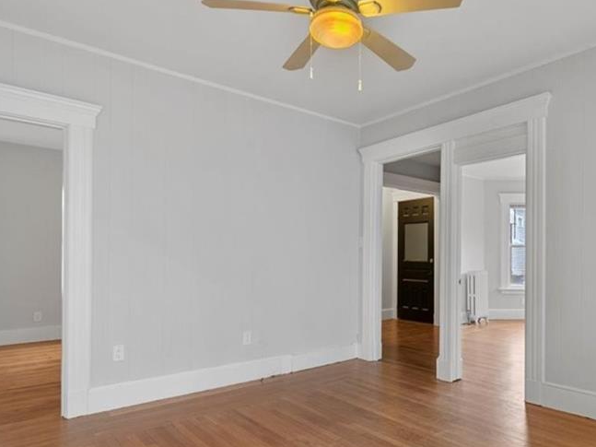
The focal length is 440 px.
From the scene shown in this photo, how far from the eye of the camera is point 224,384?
4.08 meters

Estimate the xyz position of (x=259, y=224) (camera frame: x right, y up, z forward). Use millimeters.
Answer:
(-352, -19, 4439)

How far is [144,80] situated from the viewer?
12.9ft

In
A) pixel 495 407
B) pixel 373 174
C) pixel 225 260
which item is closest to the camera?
pixel 495 407

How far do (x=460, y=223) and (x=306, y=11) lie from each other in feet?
8.51

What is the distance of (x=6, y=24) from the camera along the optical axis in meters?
3.42

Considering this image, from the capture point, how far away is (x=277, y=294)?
14.8 feet

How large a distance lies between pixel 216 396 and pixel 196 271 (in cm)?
109

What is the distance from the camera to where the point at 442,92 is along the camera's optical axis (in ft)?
13.5

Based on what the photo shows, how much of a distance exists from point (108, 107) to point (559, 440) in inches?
159

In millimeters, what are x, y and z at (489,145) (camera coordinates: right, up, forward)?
(1705, 695, 3752)

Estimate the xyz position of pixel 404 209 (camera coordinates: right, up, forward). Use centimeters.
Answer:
(209, 26, 835)

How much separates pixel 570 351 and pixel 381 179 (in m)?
2.81

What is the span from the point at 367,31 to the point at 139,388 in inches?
124

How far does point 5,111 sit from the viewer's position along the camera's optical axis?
11.2ft

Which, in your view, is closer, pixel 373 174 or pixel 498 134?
pixel 498 134

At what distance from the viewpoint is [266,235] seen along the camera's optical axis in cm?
448

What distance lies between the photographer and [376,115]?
4882 mm

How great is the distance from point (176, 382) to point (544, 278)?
317 centimetres

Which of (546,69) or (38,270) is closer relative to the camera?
(546,69)

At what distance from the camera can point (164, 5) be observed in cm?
300

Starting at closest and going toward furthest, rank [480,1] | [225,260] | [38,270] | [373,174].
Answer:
[480,1] < [225,260] < [373,174] < [38,270]

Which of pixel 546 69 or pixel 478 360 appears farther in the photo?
pixel 478 360
